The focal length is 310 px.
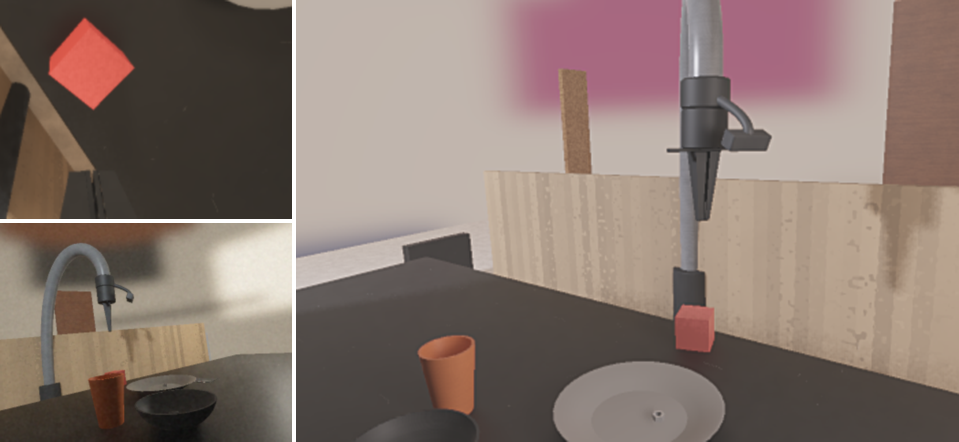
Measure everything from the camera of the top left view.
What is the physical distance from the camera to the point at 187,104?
374mm

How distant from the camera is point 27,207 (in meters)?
0.644

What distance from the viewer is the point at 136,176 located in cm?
40.0

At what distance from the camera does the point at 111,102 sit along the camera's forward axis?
1.138 feet

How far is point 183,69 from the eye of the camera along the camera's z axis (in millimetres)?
353
